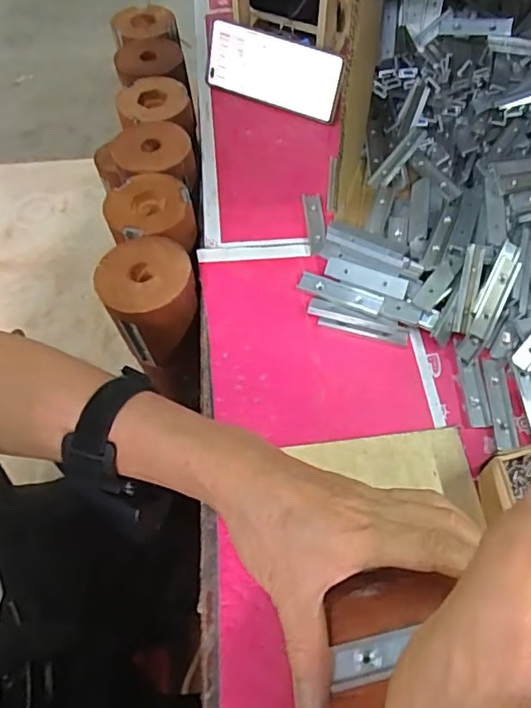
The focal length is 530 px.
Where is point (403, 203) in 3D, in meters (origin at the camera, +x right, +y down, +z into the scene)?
(0.137, -0.151, 0.497)

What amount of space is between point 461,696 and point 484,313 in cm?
35.1

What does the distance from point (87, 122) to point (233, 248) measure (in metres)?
1.528

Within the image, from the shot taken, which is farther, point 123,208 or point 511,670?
point 123,208

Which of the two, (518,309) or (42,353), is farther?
(518,309)

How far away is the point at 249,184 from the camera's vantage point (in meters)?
0.551

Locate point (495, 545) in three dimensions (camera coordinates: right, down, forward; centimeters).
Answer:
(6.1, 5.0, 13.9)

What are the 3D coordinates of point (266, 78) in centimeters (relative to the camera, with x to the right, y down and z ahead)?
(0.2, -32.3, 58.5)

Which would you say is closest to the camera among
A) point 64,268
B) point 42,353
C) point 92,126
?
point 42,353

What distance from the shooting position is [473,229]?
1.528 ft

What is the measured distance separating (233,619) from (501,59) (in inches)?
23.06

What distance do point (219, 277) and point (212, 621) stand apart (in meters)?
0.270

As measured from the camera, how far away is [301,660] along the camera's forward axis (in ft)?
0.880

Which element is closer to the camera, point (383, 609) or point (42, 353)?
point (383, 609)

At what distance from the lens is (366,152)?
0.552m

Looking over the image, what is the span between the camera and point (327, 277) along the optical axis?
1.554ft

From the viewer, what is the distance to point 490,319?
17.16 inches

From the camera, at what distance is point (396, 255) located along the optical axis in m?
0.453

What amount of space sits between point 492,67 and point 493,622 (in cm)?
57.6

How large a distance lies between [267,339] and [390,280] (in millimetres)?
119

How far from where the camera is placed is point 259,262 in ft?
1.626

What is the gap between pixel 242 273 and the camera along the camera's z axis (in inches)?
19.33

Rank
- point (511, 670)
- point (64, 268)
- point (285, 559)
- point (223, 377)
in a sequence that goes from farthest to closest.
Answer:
1. point (64, 268)
2. point (223, 377)
3. point (285, 559)
4. point (511, 670)
